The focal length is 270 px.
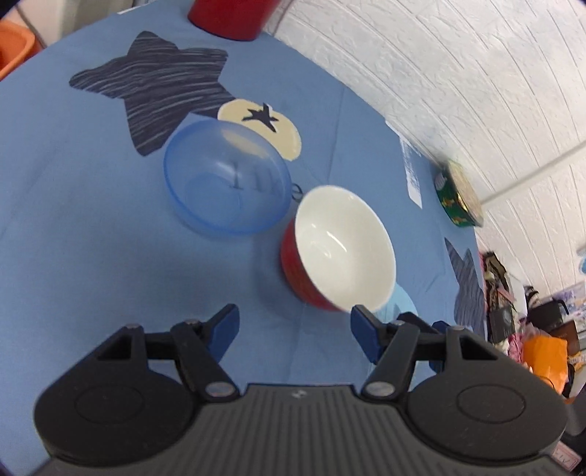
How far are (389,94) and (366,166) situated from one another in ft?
0.74

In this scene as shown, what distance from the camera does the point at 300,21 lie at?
1.261ft

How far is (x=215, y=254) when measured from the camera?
20.6cm

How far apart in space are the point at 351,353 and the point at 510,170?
62.9 centimetres

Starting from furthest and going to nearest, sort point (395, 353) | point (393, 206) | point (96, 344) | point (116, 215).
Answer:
point (393, 206)
point (116, 215)
point (96, 344)
point (395, 353)

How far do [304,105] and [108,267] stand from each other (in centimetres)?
32.9

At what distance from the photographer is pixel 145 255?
173 mm

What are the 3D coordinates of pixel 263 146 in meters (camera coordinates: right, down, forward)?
(-0.033, -0.082, 0.220)

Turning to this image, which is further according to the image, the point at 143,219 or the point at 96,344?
the point at 143,219

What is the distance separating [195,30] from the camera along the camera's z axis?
0.980ft

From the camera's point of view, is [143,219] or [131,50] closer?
[143,219]

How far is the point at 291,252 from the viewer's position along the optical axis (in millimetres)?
196

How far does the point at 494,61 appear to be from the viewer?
338 millimetres

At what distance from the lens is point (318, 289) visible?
0.596ft

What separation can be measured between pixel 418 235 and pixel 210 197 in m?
0.32

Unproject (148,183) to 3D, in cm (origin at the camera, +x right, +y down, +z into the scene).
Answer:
(-12.4, -4.9, 19.2)

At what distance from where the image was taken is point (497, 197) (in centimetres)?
59.9

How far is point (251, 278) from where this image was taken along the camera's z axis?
217mm

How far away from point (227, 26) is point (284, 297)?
0.41 metres

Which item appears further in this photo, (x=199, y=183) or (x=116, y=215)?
(x=199, y=183)

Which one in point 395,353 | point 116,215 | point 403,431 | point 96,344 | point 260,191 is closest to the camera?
point 403,431

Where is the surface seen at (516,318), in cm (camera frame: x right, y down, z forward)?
(76.9, 26.9, 73.3)

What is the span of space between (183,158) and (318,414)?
8.38 inches
